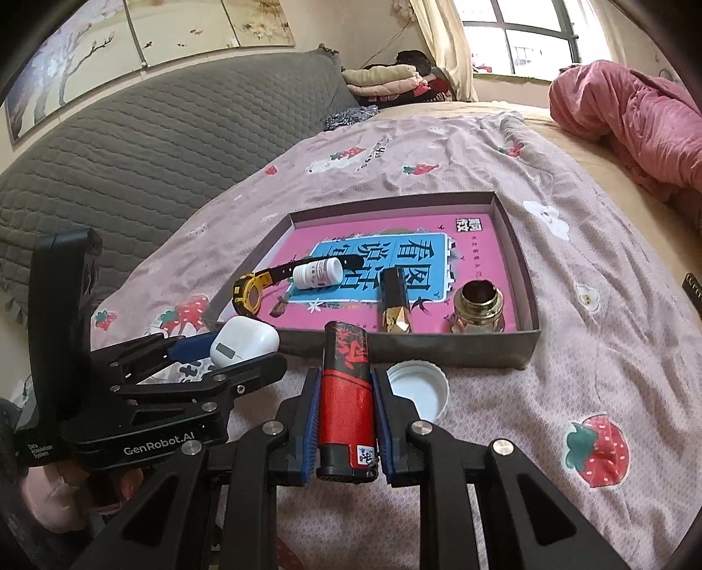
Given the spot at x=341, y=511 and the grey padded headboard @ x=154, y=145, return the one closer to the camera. The spot at x=341, y=511.
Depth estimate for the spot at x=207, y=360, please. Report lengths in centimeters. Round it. ~25 centimeters.
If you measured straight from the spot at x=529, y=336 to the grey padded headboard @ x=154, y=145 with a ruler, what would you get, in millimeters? ~939 millimeters.
